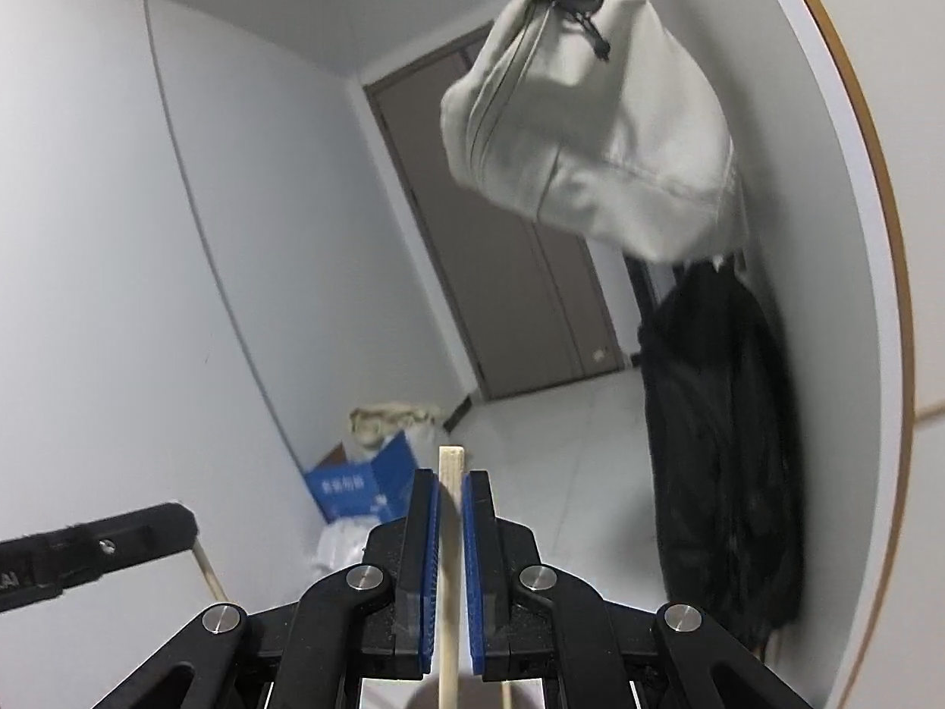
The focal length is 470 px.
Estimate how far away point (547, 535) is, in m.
1.319
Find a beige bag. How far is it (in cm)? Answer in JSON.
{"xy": [584, 121], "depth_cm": 28.4}
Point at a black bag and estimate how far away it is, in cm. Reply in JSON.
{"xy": [719, 396], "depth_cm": 34.1}
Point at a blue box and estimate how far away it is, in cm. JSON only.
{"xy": [353, 487], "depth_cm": 140.0}
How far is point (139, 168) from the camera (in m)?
1.110
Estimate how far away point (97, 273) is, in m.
0.959
